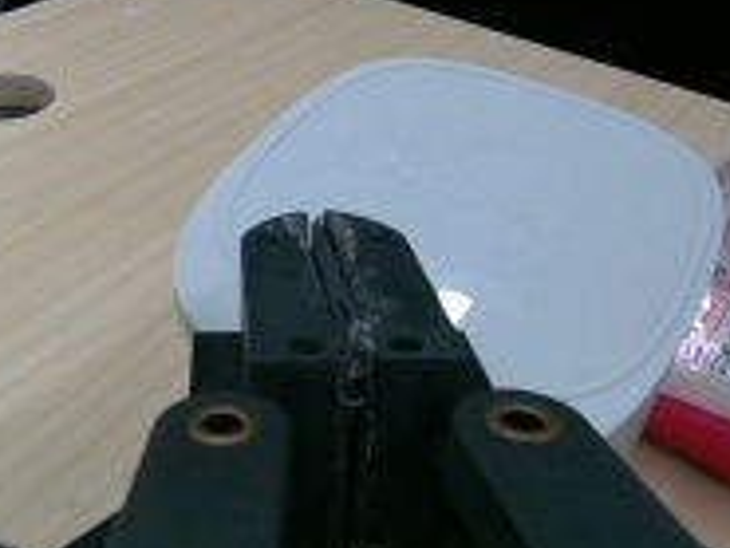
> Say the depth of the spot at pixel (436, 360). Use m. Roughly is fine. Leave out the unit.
0.08
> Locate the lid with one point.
(518, 214)
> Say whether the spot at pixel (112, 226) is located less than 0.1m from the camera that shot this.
No.
